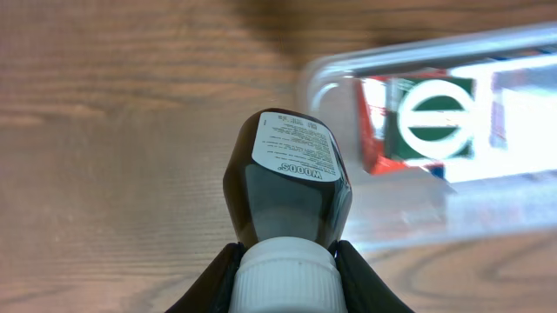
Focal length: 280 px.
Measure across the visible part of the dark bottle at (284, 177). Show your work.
Real size ≈ 4.8 cm
Endpoints: (224, 177), (347, 179)
Apparent size = √((347 - 224)² + (179 - 177)²) = 123 px
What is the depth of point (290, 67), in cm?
26.1
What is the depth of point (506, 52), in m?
0.261
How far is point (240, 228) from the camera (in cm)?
9.5
